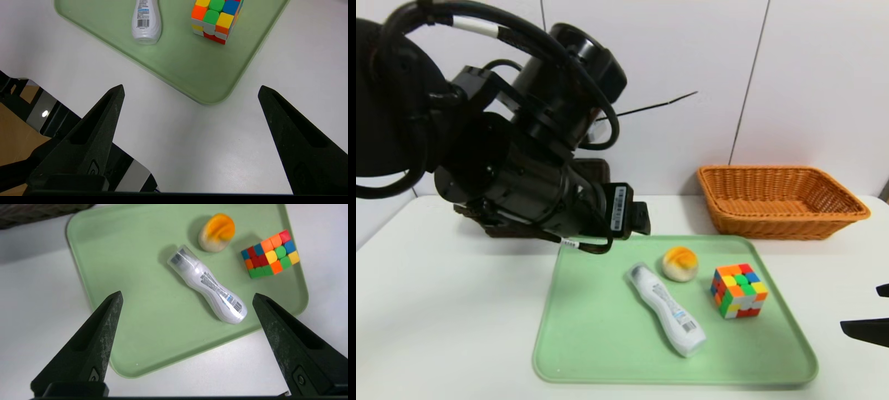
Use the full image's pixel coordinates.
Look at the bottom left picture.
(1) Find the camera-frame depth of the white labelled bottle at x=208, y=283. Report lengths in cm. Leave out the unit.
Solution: 26.8
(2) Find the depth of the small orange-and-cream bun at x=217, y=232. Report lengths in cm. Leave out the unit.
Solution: 27.0
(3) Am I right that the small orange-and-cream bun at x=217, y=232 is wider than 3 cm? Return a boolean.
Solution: True
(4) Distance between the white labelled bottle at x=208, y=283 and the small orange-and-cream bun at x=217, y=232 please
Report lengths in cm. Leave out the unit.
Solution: 8.0
